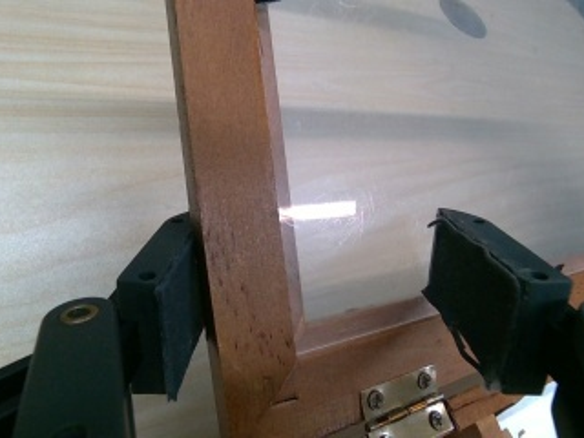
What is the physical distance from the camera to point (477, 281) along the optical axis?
7.7 cm

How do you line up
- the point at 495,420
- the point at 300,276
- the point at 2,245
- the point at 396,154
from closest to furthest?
the point at 495,420 < the point at 2,245 < the point at 300,276 < the point at 396,154

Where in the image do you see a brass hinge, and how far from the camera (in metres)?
[400,407], 0.082 metres

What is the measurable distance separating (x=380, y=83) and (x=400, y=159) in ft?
0.186

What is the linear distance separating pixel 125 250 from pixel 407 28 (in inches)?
10.03

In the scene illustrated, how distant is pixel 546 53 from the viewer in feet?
1.220

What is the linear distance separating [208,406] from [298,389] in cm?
6.2

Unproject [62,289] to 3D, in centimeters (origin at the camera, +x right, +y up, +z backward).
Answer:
(-7.1, -2.2, -12.2)

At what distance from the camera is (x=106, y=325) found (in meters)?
0.061

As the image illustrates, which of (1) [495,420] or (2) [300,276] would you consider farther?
(2) [300,276]

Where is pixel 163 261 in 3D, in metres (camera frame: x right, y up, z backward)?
(-0.023, -0.008, -0.070)

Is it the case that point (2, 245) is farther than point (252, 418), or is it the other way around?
point (2, 245)

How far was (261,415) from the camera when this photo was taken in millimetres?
71

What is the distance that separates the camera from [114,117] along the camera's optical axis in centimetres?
15.6

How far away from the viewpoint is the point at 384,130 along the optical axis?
0.220 m

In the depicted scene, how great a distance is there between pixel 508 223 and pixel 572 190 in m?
0.089

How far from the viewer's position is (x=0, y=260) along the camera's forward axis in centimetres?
11.9

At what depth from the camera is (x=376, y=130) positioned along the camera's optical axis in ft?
0.714
